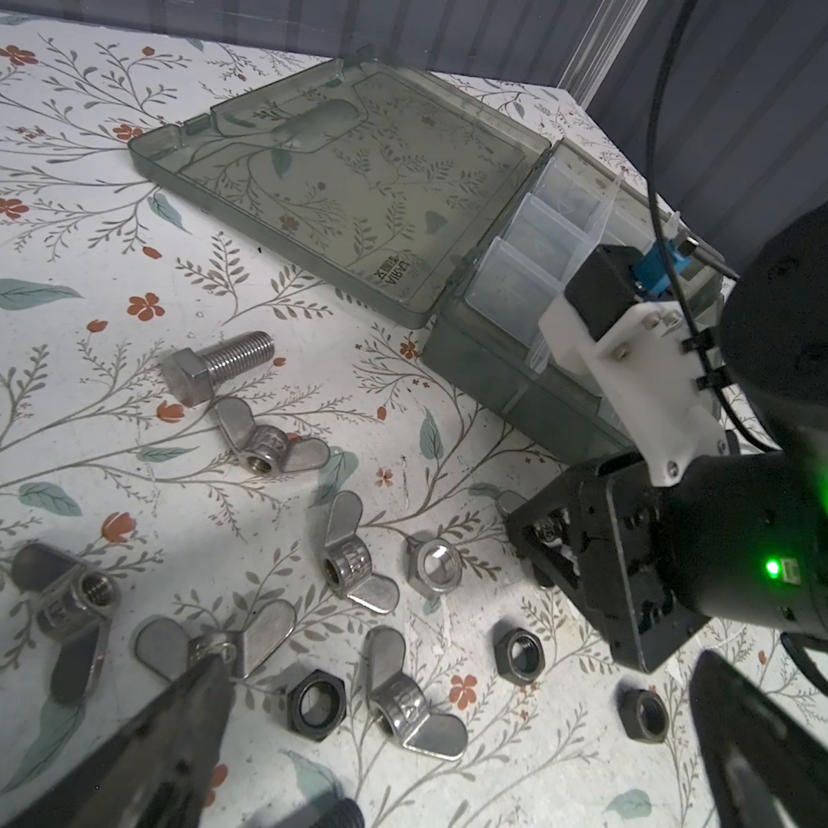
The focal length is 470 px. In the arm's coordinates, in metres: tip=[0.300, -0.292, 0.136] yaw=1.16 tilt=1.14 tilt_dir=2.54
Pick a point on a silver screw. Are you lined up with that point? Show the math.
Silver screw: at (215, 363)
Going straight down, the gripper lands at: (338, 733)
Offset right in the picture ~ -0.083 m
Offset up in the picture ~ 0.137 m
Picture right, in the arm's axes = (cos(yaw), sin(yaw)) = (cos(1.16), sin(1.16)) = (0.399, 0.917)
Picture up, in the arm's axes = (-sin(yaw), cos(yaw)) = (-0.917, 0.399)
Move = offset right * picture right + offset up * picture up = -0.083 * (0.399, 0.917) + 0.137 * (-0.917, 0.399) = (-0.159, -0.021) m
Goal = tip + move = (0.300, -0.292) + (-0.159, -0.021) = (0.141, -0.313) m
Length of the move = sqrt((-0.159)**2 + (-0.021)**2) = 0.160 m
Lined up (within 0.02 m)? 0.160 >= 0.02, so no
